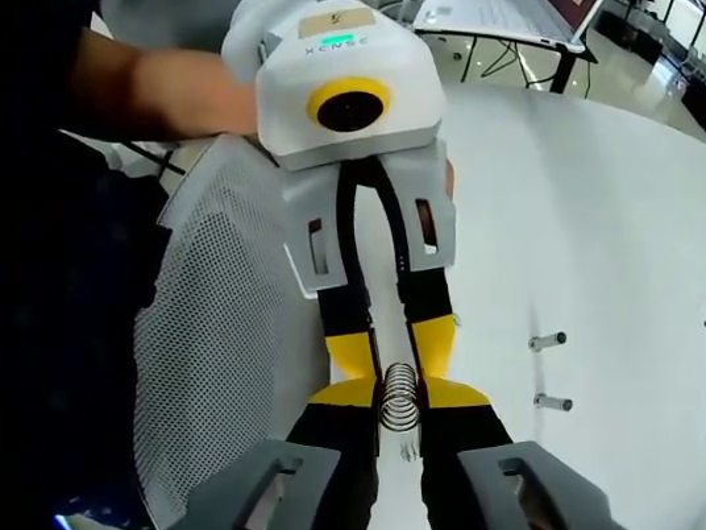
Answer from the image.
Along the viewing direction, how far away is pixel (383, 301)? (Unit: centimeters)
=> Close to 28.6 cm.
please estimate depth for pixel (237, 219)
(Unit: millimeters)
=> It's roughly 230 mm from the lens.
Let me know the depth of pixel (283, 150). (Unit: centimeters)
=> About 10.2 cm.
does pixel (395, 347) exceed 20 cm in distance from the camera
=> Yes.
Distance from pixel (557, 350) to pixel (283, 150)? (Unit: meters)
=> ~0.302 m
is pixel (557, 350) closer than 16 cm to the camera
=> No.
